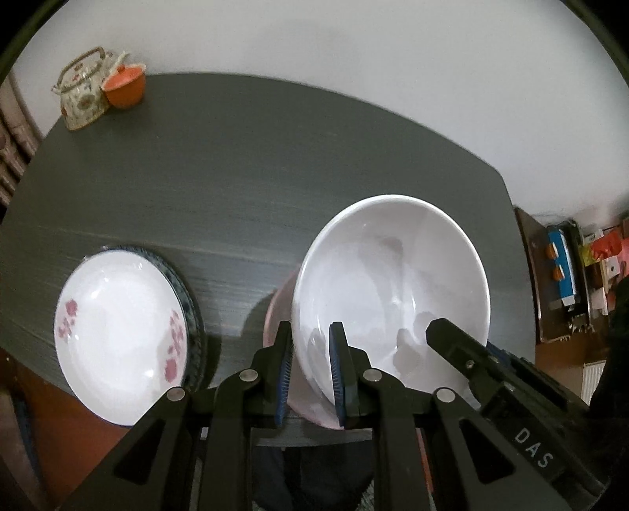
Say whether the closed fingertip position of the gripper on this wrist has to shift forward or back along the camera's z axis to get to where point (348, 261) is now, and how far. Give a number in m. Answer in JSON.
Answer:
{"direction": "forward", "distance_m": 0.029}

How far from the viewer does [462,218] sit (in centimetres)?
38.9

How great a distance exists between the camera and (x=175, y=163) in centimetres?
26.7

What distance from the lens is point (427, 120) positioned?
1.498 feet

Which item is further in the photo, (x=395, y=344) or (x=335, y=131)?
(x=335, y=131)

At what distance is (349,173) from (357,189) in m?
0.03

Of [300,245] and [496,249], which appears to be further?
[496,249]

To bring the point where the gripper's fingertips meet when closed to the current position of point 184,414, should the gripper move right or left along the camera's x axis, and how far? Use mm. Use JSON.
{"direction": "left", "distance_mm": 39}

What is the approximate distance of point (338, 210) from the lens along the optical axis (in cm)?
31.1

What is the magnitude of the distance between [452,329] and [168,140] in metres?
0.40

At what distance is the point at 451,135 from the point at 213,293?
633mm

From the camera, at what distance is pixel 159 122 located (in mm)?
279

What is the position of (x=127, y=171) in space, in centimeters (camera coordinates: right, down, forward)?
(-25.8, -13.1, 24.4)

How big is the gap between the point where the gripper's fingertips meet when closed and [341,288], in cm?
4.2

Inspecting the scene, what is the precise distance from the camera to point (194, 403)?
6.6cm

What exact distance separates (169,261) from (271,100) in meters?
0.32

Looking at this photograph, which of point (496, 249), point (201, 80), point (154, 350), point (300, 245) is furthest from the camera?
point (496, 249)

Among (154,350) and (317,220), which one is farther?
(317,220)

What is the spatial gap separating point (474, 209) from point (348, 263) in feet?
1.36

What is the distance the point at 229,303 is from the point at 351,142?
0.31 metres

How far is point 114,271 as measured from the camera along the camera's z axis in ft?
0.63

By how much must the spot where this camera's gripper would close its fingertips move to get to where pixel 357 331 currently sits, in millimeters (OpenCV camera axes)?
(31, 10, 31)

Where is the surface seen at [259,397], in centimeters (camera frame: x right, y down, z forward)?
(-1.8, 4.4, 7.1)

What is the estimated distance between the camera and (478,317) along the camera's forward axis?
13.2cm

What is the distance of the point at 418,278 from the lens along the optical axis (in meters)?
0.17

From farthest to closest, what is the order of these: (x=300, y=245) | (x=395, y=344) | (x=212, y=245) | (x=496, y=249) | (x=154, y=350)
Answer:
(x=496, y=249)
(x=300, y=245)
(x=212, y=245)
(x=154, y=350)
(x=395, y=344)

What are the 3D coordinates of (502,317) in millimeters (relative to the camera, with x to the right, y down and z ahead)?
(360, 97, 352)
